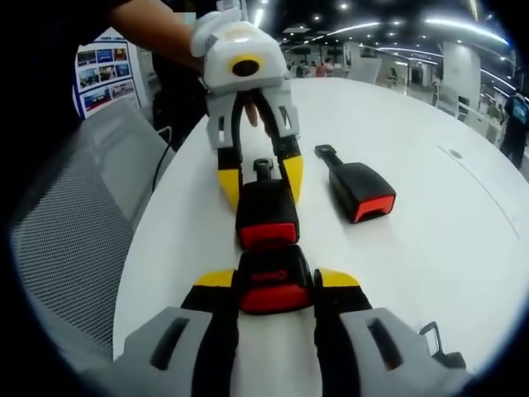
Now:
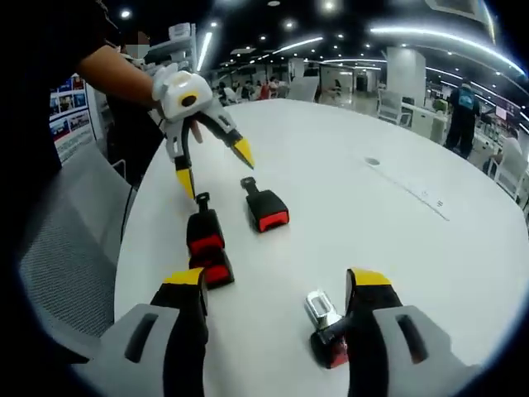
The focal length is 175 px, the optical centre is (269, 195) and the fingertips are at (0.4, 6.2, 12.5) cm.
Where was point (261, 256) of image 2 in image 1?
[354, 257]
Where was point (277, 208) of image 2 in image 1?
[382, 191]
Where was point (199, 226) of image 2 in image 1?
[257, 203]
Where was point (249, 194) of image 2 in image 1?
[333, 166]
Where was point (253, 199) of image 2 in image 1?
[342, 173]
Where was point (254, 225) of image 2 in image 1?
[344, 210]
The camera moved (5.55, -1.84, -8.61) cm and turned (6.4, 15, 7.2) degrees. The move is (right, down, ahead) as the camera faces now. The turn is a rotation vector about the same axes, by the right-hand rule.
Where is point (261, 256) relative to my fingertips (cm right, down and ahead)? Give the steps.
Match in image 1: (354, 257)
Lens distortion: too large to triangulate
Depth: about 22.2 cm
Right of the camera: about -1.0 cm
Down from the camera: about 8.1 cm
Offset = (right, down, depth) - fingertips = (-1.0, 8.1, 22.2) - (0.4, 6.2, 12.5) = (-1.4, 1.9, 9.7) cm
Is that point where the fingertips would close? no
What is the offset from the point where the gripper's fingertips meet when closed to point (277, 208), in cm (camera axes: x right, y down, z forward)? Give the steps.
Match in image 1: (382, 191)
Lens distortion: too large to triangulate
Depth: about 25.1 cm
Right of the camera = (x - centre x) * depth / focal length = (277 - 269) * 25.1 / 175 = 1.1 cm
Down from the camera = (y - centre y) * depth / focal length = (208 - 195) * 25.1 / 175 = 1.9 cm
Offset = (right, down, depth) - fingertips = (1.1, 1.9, 25.1) - (0.4, 6.2, 12.5) = (0.7, -4.3, 12.6) cm
Is that point where the fingertips would close? no
